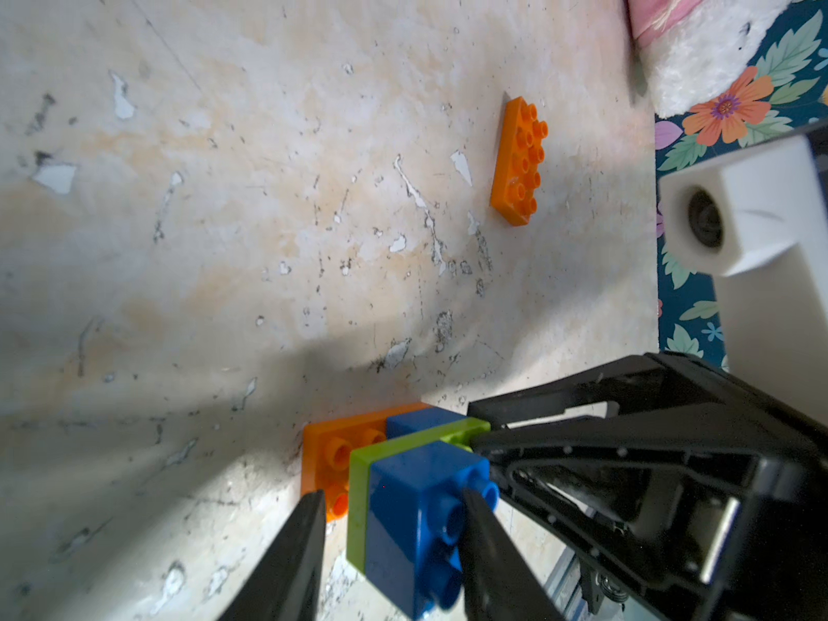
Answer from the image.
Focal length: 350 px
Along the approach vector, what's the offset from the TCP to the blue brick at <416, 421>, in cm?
3.4 centimeters or so.
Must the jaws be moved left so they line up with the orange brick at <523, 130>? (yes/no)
no
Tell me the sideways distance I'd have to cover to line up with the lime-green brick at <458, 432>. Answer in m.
About 0.022 meters right.
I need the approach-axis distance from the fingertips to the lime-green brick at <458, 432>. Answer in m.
The lime-green brick at <458, 432>: 0.028 meters.
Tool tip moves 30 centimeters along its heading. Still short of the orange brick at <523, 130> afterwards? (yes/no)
no
